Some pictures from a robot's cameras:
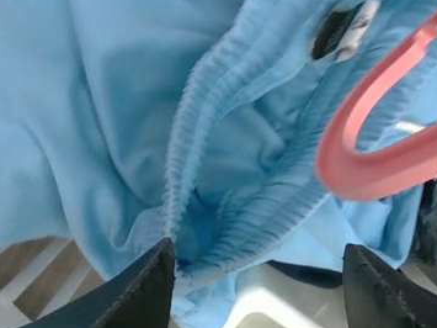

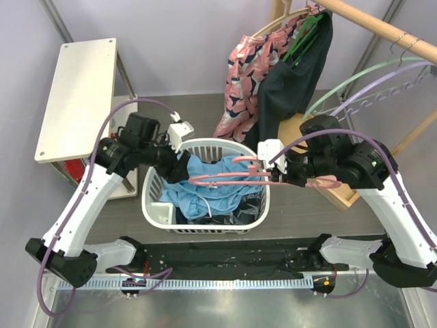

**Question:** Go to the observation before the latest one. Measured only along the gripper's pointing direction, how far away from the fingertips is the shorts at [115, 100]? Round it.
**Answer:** 9 centimetres

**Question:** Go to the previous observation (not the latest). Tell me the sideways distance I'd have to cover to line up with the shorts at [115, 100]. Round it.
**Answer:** Left 7 centimetres

